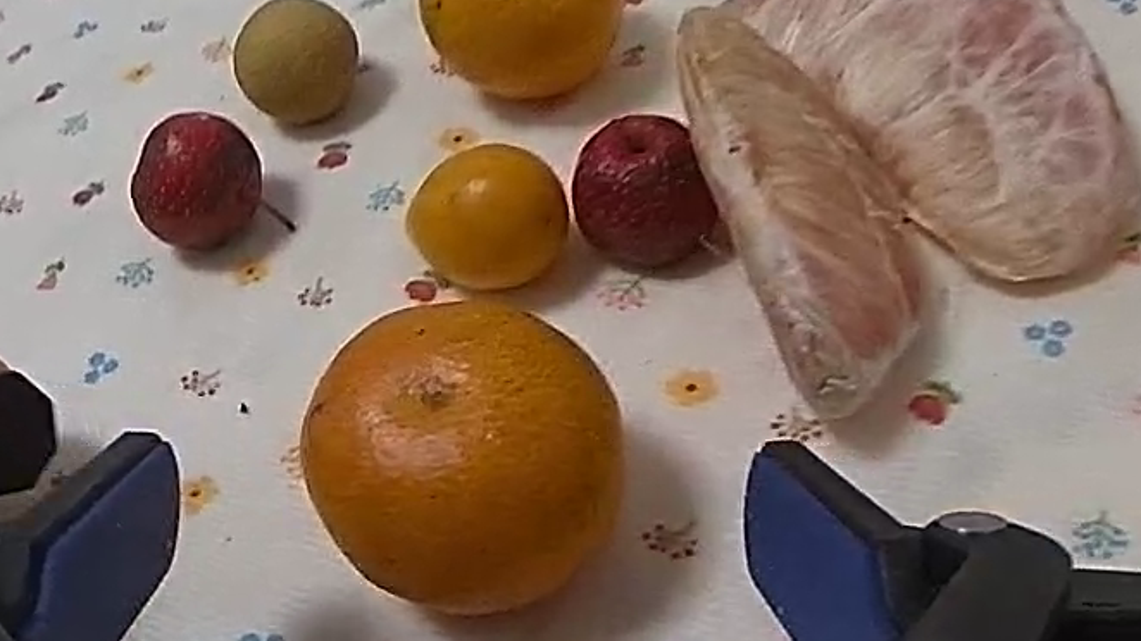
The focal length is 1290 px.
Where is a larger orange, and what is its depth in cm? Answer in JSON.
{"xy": [464, 431], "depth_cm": 15.4}
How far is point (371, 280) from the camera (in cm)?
22.8
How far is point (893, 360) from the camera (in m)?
0.17
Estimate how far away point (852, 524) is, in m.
0.11
